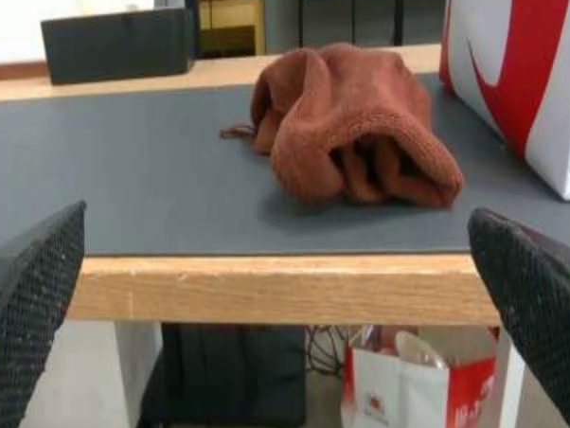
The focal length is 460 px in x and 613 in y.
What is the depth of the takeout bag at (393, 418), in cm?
89.6
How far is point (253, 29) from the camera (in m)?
2.281
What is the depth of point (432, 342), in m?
1.082
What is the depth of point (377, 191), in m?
0.252
